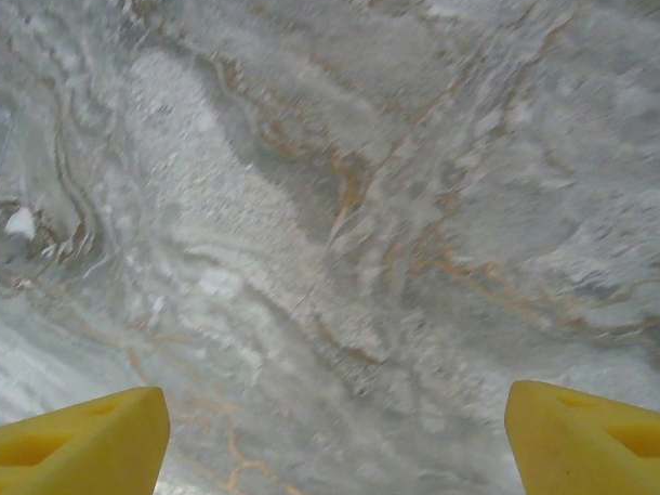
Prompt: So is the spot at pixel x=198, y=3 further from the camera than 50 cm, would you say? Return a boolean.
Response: false

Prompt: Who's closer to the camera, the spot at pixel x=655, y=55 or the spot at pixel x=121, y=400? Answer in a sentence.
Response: Comparing how far the spot at pixel x=655, y=55 and the spot at pixel x=121, y=400 are from the camera, the nearer is the spot at pixel x=121, y=400.

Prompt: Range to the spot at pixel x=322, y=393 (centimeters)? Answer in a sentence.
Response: Relative to the camera, the spot at pixel x=322, y=393 sits at a depth of 20.6 cm.

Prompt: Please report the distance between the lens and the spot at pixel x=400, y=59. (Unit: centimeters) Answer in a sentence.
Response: Along the camera's viewing axis, the spot at pixel x=400, y=59 is 22.6 cm out.

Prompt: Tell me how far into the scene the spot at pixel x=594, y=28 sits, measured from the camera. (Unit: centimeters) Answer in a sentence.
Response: The spot at pixel x=594, y=28 lies at roughly 21.0 cm from the camera.

